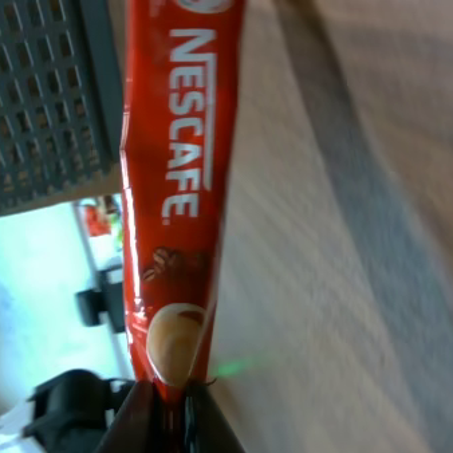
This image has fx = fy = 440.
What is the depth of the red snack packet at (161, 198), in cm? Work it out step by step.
Actual span ≈ 2.3 cm
Opposite edges: (123, 196), (225, 202)
Apparent span = √((225 − 123)² + (202 − 196)²) = 102 px
Distance from the camera = focal length × actual span ÷ apparent span = 440 × 2.3 ÷ 102 = 9.9 cm
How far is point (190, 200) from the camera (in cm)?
9.5
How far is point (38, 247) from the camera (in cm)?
277.0
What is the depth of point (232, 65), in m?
0.097
